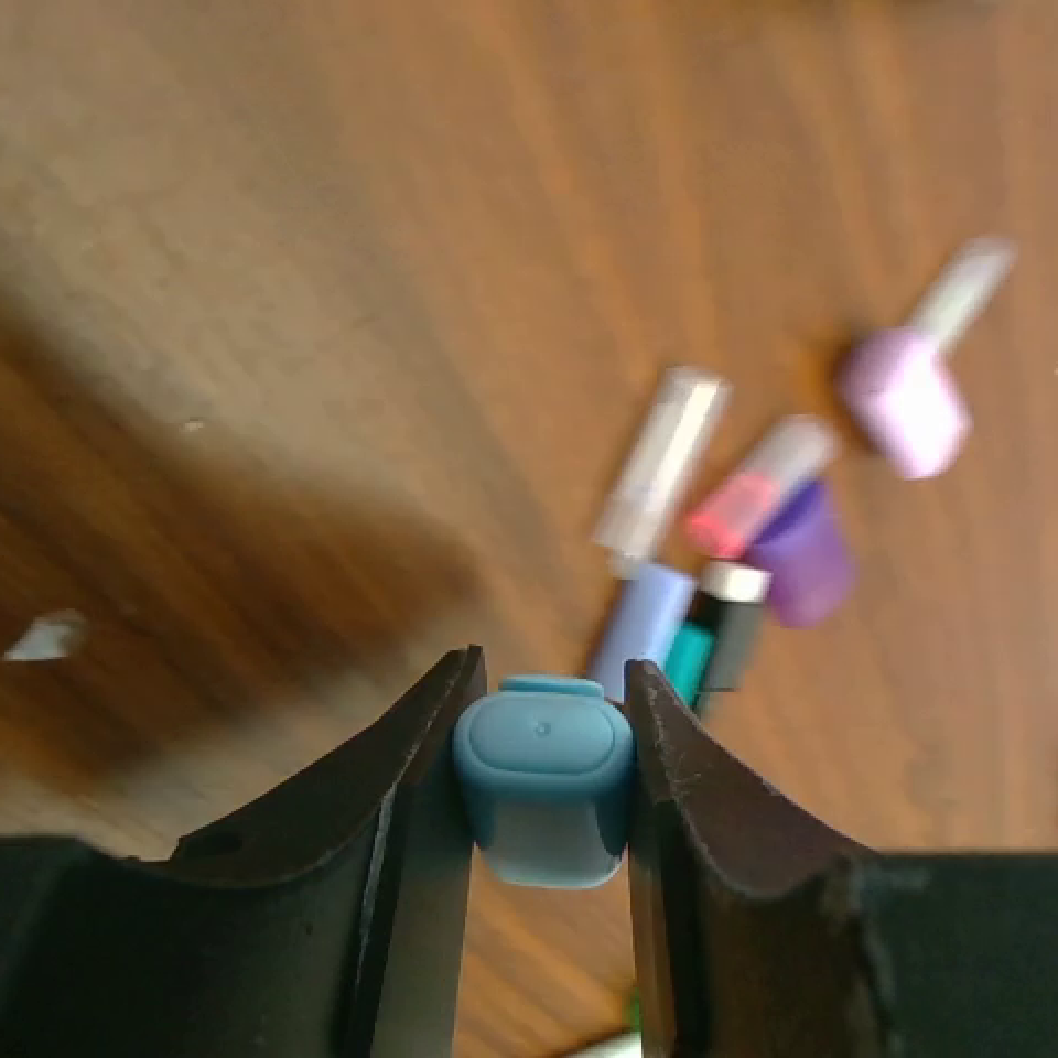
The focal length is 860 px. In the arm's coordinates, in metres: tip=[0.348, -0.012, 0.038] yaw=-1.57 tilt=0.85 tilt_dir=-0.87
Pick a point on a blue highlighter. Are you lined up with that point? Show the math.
Blue highlighter: at (545, 750)
Where the gripper would land if lowered straight down: (476, 633)
Offset right in the picture ≈ -0.026 m (measured parallel to the ground, though from here the point appears right of the landing spot)
Offset up in the picture ≈ 0.012 m (measured parallel to the ground, though from here the point appears below the landing spot)
Picture right, in the arm's axes = (cos(yaw), sin(yaw)) = (cos(-1.57), sin(-1.57)) = (0.001, -1.000)
Picture up, in the arm's axes = (-sin(yaw), cos(yaw)) = (1.000, 0.001)
Move = offset right * picture right + offset up * picture up = -0.026 * (0.001, -1.000) + 0.012 * (1.000, 0.001) = (0.012, 0.026) m
Goal = tip + move = (0.348, -0.012) + (0.012, 0.026) = (0.360, 0.014) m
Distance to move = sqrt(0.012^2 + 0.026^2) = 0.029 m
Lined up (within 0.02 m)? 0.029 >= 0.02, so no
